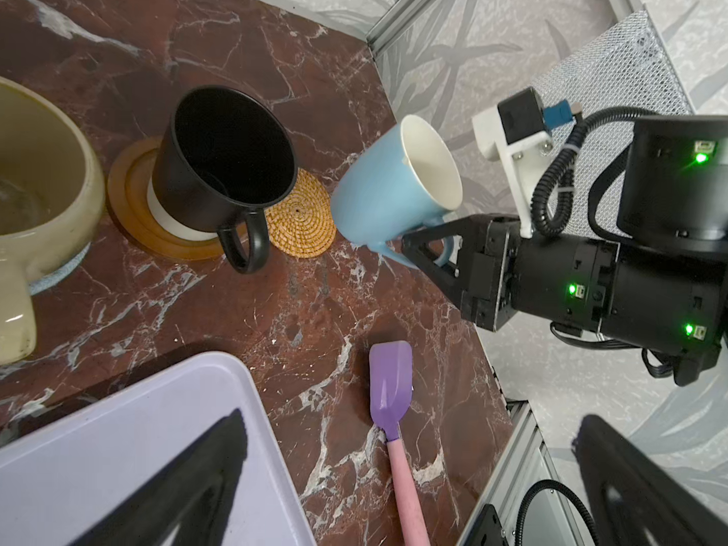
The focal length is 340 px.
For the fingers to line up with the beige-yellow cup located at [12, 175], the hand should shift 25.2 cm to the left.
Relative to the gripper, the amber-brown coaster located at [301, 222] is on the left.
The black cup located at [250, 173] is located 27.7 cm from the end effector's fingertips.
